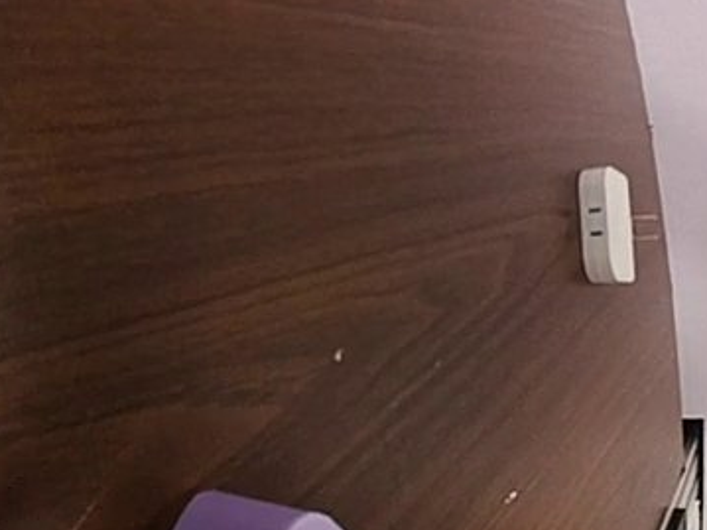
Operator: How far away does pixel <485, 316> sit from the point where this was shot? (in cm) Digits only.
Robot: 24.9
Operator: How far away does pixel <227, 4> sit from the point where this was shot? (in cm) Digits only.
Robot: 15.6
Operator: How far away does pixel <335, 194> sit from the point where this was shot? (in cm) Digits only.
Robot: 18.4
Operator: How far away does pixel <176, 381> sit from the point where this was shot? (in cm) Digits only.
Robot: 13.6
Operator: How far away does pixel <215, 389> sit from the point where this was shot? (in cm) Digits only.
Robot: 14.5
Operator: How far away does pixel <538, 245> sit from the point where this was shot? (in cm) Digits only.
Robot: 29.5
